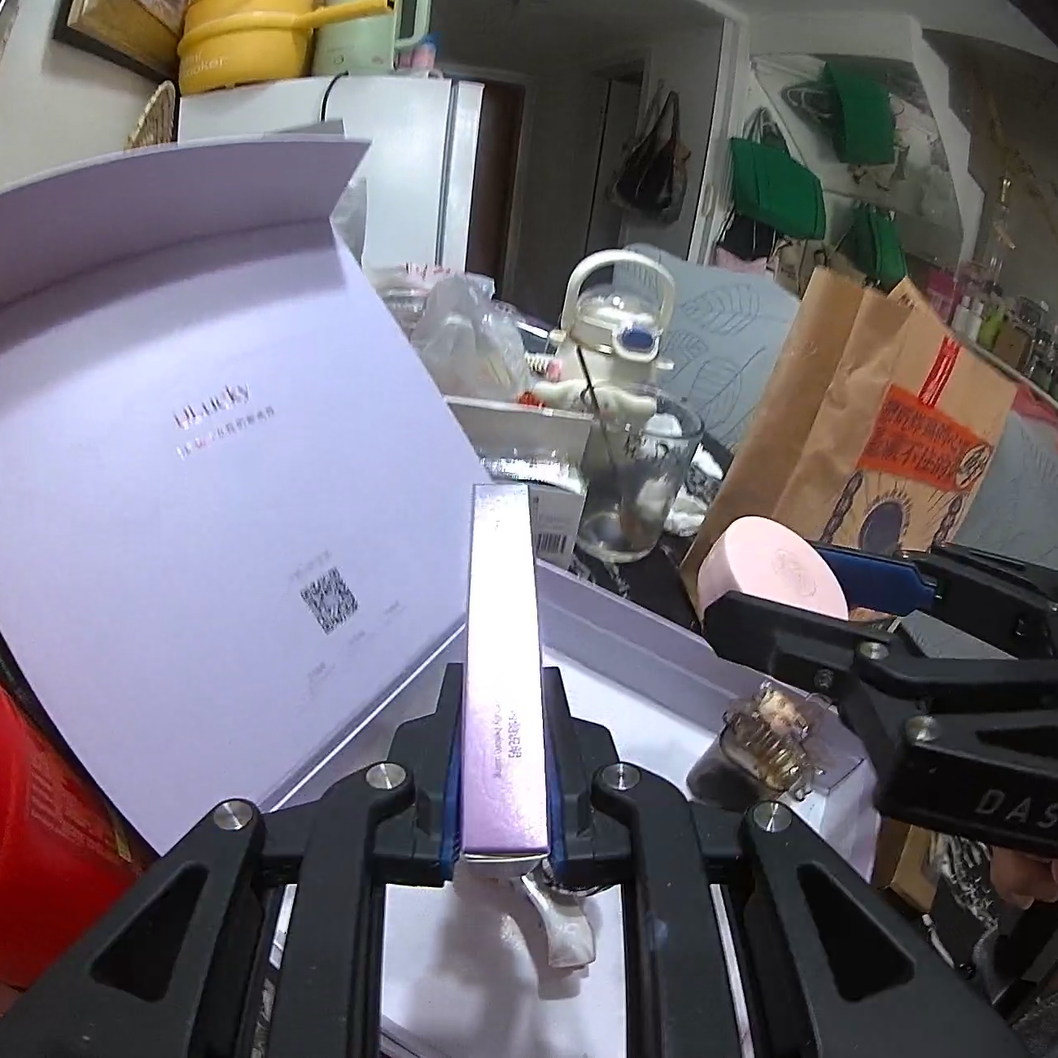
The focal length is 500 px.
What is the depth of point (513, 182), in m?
2.930
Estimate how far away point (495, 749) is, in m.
0.083
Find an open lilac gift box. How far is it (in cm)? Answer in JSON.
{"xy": [630, 643], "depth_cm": 25.4}
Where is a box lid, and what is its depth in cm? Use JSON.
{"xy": [190, 488], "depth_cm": 15.3}
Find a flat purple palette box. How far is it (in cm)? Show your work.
Position in the image: (503, 651)
Opposite edges: (465, 673), (540, 673)
Span in pixels = 540 - 465 = 75 px
True span ≈ 1.4 cm
Distance from the camera = focal length * true span / span in pixels = 500 * 1.4 / 75 = 9.3 cm
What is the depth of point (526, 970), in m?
0.151
